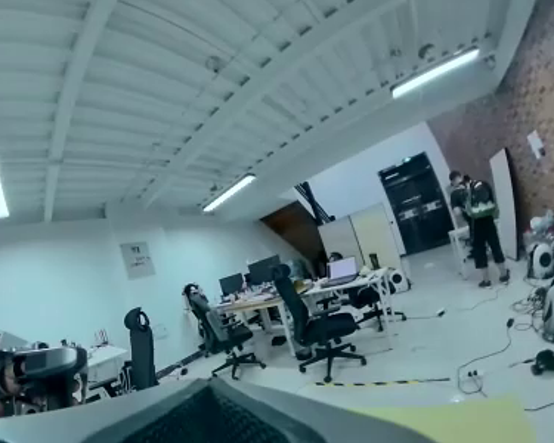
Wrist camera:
**Question:** Where along the depth axis is the spot at (206, 183), counting from the camera?
**Answer:** 3.86 metres

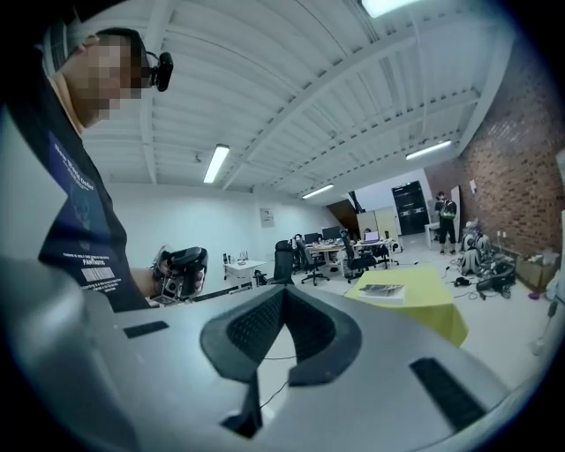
**Question:** Where along the depth axis is the spot at (203, 120), counting from the camera?
**Answer:** 1.49 metres

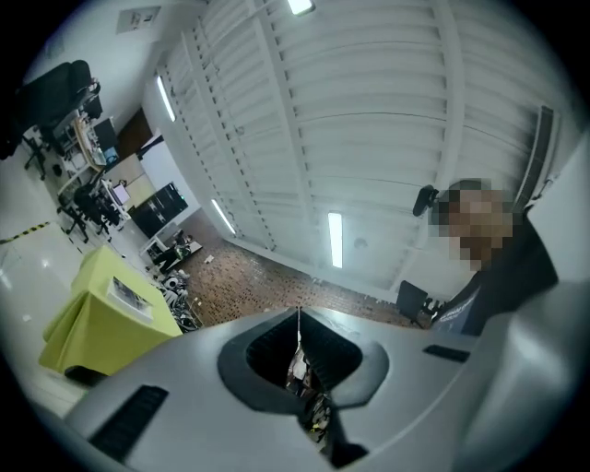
**Question:** Where along the depth axis is the spot at (242, 167), counting from the camera?
**Answer:** 2.50 metres

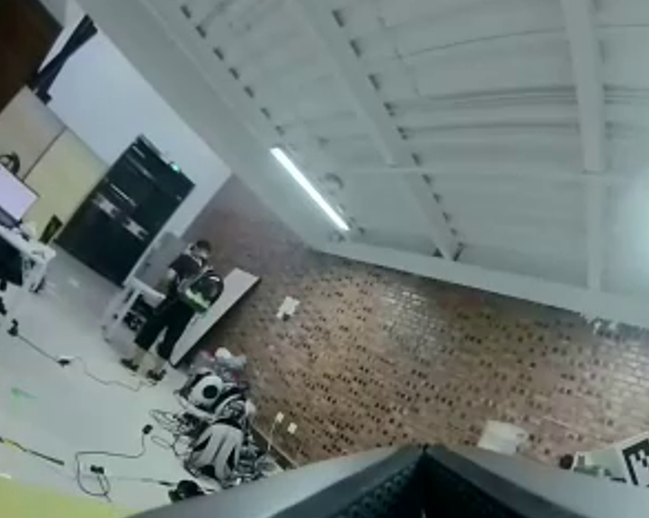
**Question:** Where along the depth axis is the spot at (362, 268), counting from the camera?
**Answer:** 4.17 metres

